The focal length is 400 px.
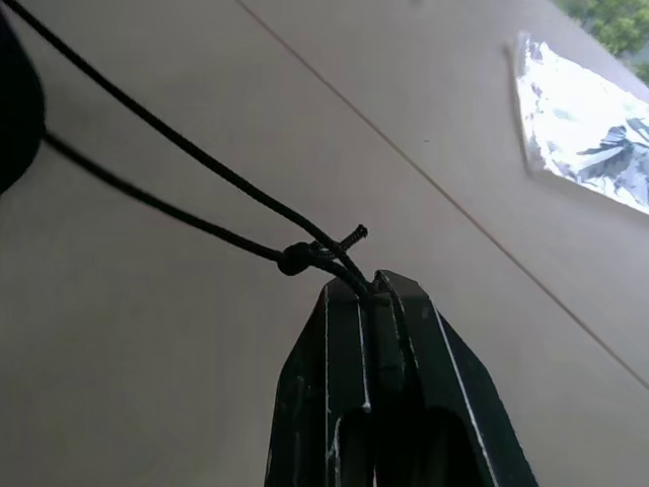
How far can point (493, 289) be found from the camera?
242 mm

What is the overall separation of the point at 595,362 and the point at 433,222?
0.134m

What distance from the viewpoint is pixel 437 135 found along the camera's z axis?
293 millimetres

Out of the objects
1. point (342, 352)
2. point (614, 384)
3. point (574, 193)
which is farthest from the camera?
point (574, 193)

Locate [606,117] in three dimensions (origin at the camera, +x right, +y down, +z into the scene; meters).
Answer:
(0.290, -0.127, 0.397)

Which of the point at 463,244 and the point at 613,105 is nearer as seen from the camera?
the point at 463,244

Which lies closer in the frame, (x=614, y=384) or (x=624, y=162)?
(x=614, y=384)

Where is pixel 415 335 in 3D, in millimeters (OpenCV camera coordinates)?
(16, 16, 67)

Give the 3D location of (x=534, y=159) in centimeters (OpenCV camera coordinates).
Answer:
(17.6, -6.8, 32.3)

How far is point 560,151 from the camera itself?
34.1cm

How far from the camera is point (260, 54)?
0.856 ft

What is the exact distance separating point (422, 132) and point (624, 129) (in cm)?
26.3

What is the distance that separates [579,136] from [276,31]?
288 mm

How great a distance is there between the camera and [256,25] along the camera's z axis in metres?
0.272

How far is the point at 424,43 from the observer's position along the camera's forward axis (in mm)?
348

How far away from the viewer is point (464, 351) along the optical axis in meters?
0.067

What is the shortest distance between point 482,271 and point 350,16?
0.229 meters

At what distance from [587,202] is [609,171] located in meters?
0.061

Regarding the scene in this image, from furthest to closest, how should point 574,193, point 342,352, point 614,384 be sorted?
point 574,193
point 614,384
point 342,352

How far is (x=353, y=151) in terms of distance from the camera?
0.826 feet

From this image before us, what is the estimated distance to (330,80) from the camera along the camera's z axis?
0.902 ft

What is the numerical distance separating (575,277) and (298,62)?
0.245 m

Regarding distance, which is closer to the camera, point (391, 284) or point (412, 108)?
point (391, 284)
